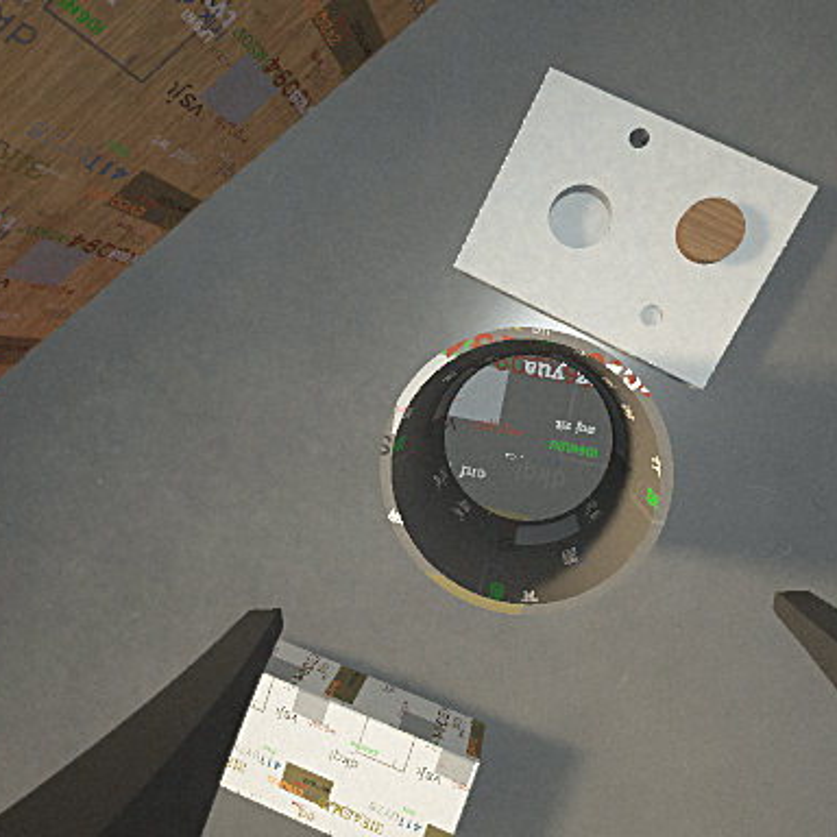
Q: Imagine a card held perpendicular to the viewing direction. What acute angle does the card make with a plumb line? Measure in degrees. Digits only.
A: 77
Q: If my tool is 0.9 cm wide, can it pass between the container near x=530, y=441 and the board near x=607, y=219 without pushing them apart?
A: Yes
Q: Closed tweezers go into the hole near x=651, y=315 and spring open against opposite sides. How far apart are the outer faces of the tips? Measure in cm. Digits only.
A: 1.0
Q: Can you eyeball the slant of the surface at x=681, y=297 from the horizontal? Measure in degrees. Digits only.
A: 0
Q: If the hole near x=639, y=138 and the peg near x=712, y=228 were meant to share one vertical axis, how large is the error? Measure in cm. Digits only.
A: 5.4
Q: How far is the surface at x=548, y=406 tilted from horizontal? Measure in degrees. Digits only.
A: 0
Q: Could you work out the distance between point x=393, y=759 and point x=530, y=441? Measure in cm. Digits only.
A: 17.3
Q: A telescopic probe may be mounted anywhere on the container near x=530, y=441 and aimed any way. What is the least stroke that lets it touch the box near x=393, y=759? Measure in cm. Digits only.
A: 10.9
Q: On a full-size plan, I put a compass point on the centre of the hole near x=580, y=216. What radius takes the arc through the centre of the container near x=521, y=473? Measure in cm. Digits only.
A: 10.9
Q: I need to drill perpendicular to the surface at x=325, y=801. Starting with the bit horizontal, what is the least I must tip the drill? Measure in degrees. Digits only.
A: 90
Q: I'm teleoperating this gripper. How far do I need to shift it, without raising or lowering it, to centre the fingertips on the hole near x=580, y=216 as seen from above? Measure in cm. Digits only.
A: 12.1
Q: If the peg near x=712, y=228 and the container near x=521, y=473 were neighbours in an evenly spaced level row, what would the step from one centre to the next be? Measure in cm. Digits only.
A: 12.6
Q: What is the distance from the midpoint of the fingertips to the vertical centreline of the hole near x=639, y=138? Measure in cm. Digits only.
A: 16.1
